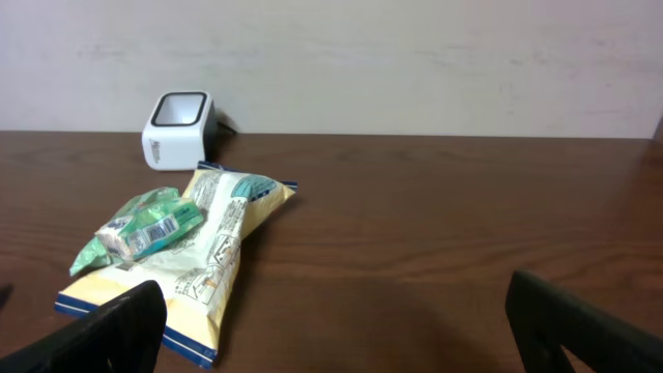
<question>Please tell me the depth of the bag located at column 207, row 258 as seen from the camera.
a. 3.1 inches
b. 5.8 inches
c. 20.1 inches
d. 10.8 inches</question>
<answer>d. 10.8 inches</answer>
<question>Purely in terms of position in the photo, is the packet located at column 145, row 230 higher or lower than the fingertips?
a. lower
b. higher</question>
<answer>b. higher</answer>
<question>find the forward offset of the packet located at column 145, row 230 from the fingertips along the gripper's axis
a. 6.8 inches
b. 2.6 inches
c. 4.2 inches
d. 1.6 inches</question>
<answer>a. 6.8 inches</answer>
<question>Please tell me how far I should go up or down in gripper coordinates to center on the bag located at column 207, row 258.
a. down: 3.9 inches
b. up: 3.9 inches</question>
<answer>a. down: 3.9 inches</answer>
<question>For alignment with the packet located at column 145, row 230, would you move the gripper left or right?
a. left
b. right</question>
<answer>a. left</answer>
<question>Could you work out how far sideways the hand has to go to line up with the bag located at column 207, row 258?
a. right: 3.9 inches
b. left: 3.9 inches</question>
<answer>b. left: 3.9 inches</answer>
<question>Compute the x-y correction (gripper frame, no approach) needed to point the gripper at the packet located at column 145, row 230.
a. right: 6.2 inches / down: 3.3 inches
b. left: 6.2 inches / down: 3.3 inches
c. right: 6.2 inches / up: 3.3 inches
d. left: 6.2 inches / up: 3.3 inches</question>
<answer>b. left: 6.2 inches / down: 3.3 inches</answer>
